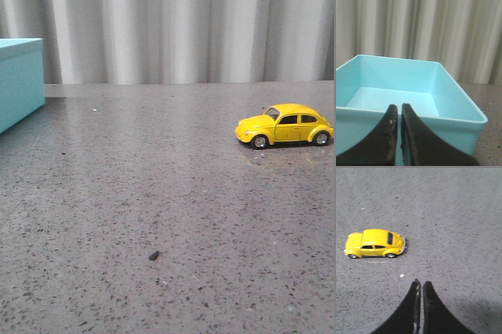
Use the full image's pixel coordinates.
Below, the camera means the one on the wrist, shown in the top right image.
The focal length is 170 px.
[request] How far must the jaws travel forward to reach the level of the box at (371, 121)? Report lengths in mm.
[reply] 76 millimeters
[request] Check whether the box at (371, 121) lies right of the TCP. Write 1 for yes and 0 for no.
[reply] 0
